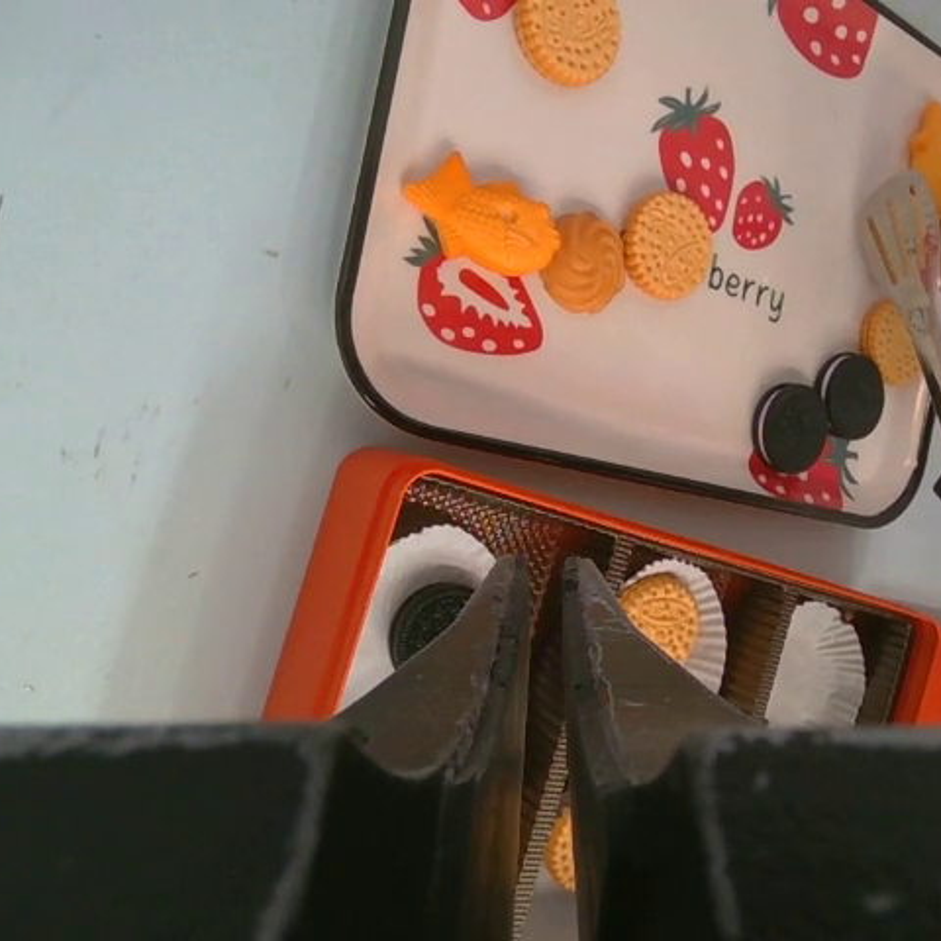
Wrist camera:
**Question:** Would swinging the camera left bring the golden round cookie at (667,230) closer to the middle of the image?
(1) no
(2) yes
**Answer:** 1

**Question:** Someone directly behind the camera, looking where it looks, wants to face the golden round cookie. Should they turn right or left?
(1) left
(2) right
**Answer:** 2

